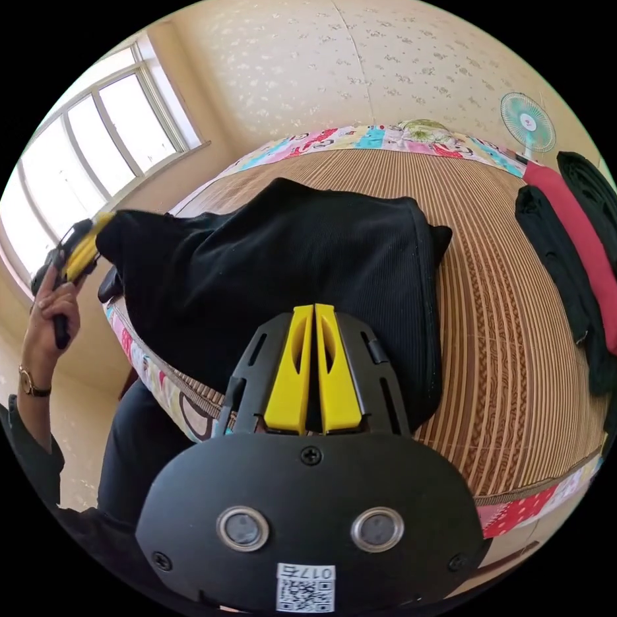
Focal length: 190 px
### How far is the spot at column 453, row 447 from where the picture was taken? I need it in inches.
The depth of the spot at column 453, row 447 is 3.2 in.

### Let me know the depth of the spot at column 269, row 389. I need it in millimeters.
The distance between the lens and the spot at column 269, row 389 is 70 mm.

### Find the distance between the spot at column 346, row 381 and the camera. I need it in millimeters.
The range from the camera to the spot at column 346, row 381 is 73 mm.

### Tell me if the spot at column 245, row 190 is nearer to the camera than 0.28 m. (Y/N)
N.

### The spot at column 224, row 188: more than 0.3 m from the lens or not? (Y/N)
Y.

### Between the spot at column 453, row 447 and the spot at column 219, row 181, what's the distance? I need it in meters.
distance from the spot at column 453, row 447 to the spot at column 219, row 181 is roughly 1.166 m

